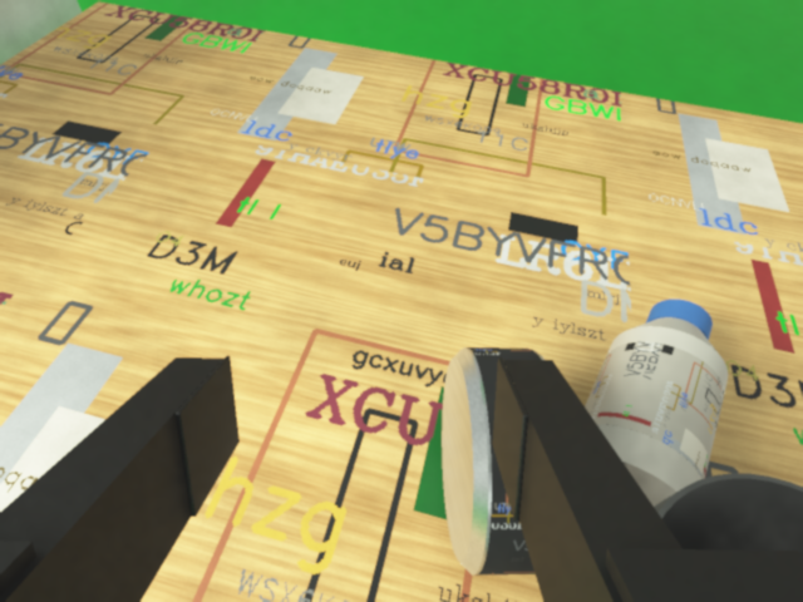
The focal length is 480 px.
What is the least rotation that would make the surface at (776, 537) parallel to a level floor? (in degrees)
87

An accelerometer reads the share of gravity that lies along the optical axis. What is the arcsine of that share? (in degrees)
53

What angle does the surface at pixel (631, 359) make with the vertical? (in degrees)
44

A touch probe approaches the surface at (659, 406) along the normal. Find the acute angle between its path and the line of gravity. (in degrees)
9

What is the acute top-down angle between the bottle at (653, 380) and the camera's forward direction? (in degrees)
28

